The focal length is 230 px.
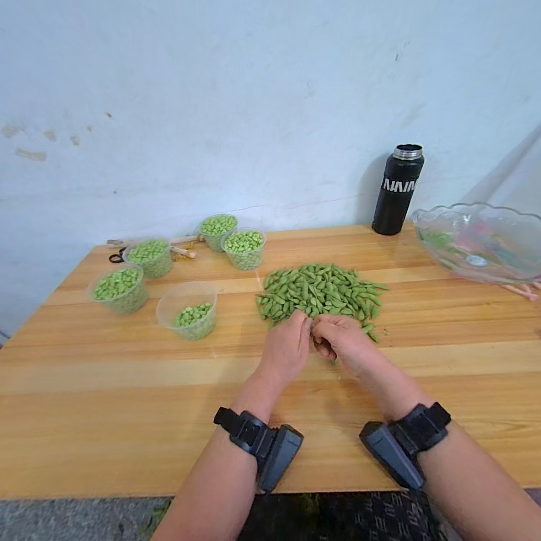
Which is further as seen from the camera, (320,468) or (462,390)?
(462,390)

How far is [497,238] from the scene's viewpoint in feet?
1.890

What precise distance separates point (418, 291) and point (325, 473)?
1.393 ft

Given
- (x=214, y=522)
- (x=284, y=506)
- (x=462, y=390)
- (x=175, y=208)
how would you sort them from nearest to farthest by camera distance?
(x=214, y=522) → (x=462, y=390) → (x=284, y=506) → (x=175, y=208)

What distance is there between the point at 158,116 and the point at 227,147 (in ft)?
0.549

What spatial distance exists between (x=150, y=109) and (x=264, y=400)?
0.647m

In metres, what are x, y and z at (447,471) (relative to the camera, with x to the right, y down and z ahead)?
(0.190, 0.217, 0.251)

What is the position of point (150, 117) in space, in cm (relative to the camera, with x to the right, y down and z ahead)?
(-28.1, -35.8, 54.6)

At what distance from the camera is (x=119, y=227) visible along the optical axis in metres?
0.773

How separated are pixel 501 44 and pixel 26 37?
0.952m

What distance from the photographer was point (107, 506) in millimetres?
848

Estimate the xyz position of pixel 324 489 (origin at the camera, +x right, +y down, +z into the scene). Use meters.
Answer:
(0.070, 0.283, 0.301)

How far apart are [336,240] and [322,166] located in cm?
20.6

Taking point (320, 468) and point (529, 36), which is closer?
point (320, 468)

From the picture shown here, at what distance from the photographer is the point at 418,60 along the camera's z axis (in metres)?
0.495

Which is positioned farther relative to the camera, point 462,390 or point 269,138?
point 269,138

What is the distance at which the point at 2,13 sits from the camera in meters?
0.426

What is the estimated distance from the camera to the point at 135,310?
1.783 feet

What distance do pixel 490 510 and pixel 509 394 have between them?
0.204m

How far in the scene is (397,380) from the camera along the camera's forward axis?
0.299 meters

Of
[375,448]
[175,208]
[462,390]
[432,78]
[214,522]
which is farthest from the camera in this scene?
[175,208]

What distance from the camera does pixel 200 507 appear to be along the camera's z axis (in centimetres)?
24.8

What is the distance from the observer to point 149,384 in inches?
16.14
